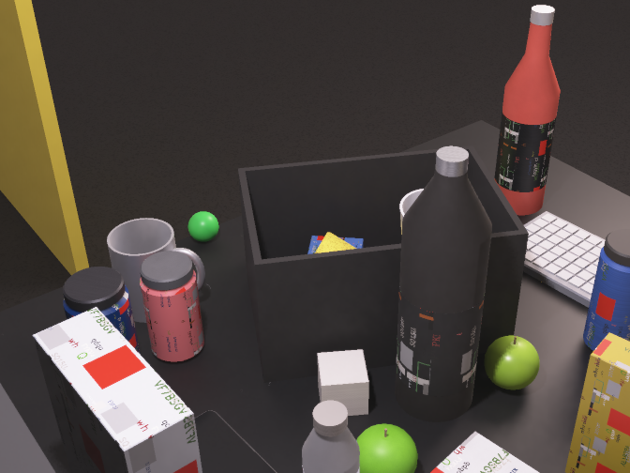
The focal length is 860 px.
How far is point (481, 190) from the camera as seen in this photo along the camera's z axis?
1.05 meters

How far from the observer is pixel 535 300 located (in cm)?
110.2

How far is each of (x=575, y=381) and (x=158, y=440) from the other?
20.36 inches

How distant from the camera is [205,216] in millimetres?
1205

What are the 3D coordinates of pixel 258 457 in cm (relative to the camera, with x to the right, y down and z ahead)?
(-5.9, 22.9, 89.4)

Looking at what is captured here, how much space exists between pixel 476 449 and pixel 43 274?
1.61 metres

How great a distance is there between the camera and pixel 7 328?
42.64 inches

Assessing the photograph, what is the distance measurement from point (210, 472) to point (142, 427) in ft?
0.71

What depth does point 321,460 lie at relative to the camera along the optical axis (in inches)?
29.31

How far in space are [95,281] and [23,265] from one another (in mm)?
1396

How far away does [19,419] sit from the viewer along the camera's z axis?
0.37 meters

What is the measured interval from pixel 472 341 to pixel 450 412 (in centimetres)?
9.5

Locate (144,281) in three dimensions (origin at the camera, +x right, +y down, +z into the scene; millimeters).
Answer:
(-189, 50, 964)

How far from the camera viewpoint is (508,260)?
37.34 inches

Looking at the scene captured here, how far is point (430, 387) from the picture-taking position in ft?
2.98

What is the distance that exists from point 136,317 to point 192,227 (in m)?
0.17

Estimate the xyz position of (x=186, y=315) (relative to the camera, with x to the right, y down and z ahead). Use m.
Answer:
(-0.147, 0.090, 0.987)

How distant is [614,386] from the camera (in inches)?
30.69
